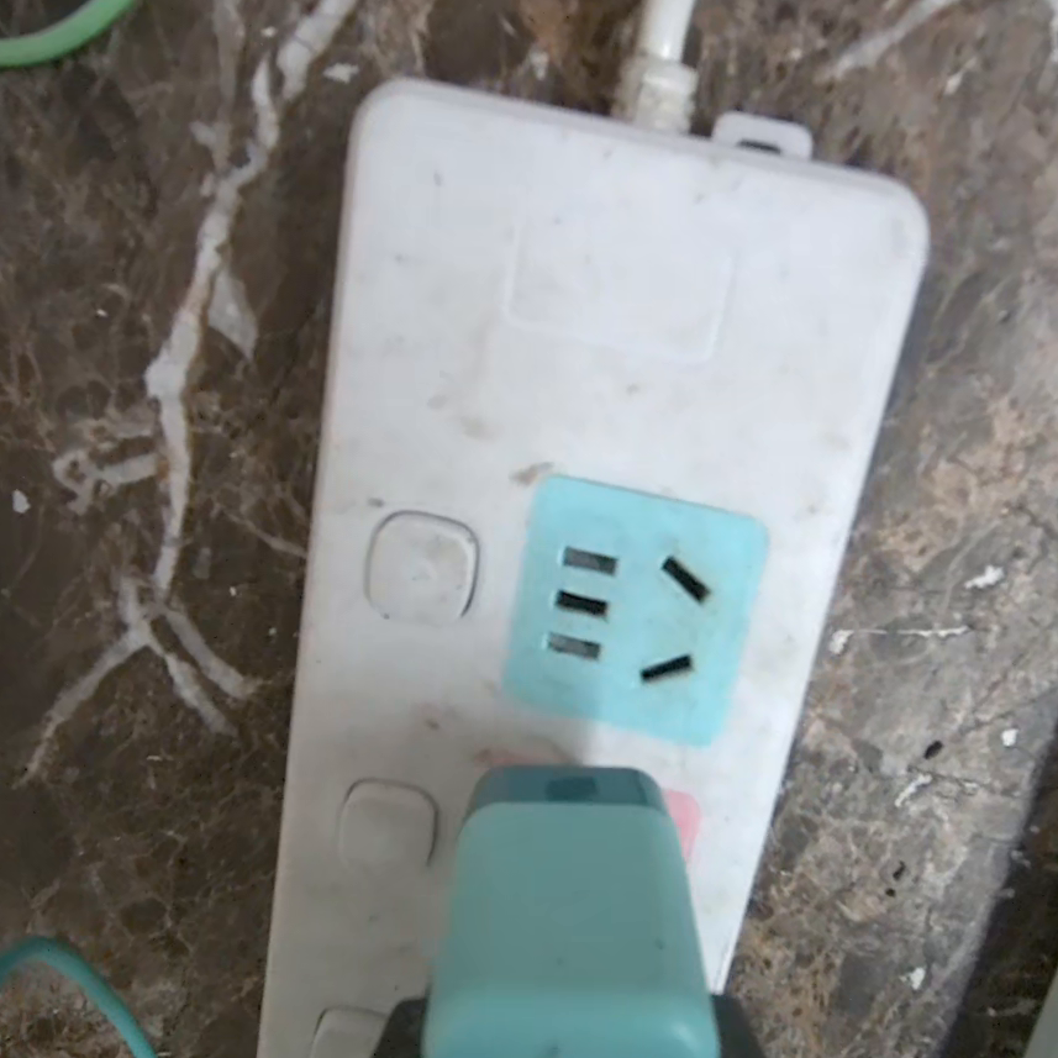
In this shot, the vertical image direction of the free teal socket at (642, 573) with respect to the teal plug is up.
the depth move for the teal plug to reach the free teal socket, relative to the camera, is farther
